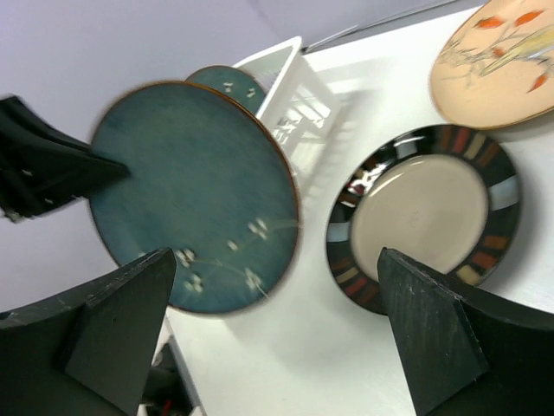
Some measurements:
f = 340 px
Quick sanity check: the held plate at 195,195 more than 70 centimeters out from the camera? (yes/no)
=> No
Looking at this photo, is the point at 305,191 or the point at 472,263 farther from where the picture was taken?
=> The point at 305,191
Tell me how far into the scene the point at 261,288 sits, measured from the camera. Roughly is fine.
=> 29 centimeters
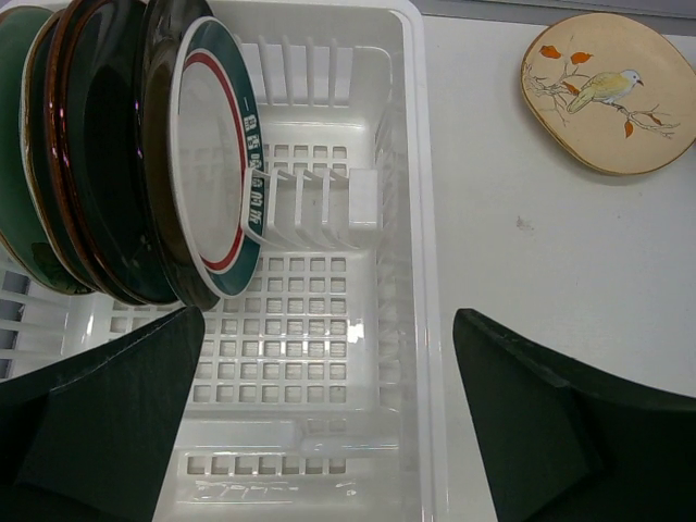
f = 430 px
Quick sanity check: the rack at 419,218 more than 16 centimeters out from the camera? (yes/no)
=> Yes
Looking at this photo, is the point at 74,41 or the point at 335,243 farther from where the picture was taken?
=> The point at 335,243
Tell me how far into the scene the point at 523,25 sits, measured from the camera. Roughly is fine.
=> 50 centimeters
